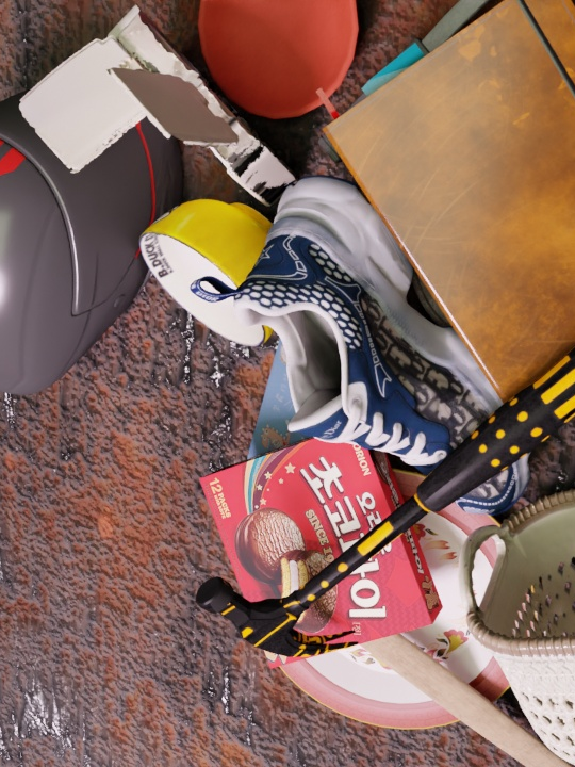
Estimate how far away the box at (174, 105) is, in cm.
65.7
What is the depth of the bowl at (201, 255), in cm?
72.0
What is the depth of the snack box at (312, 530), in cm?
72.5
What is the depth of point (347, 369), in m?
0.597
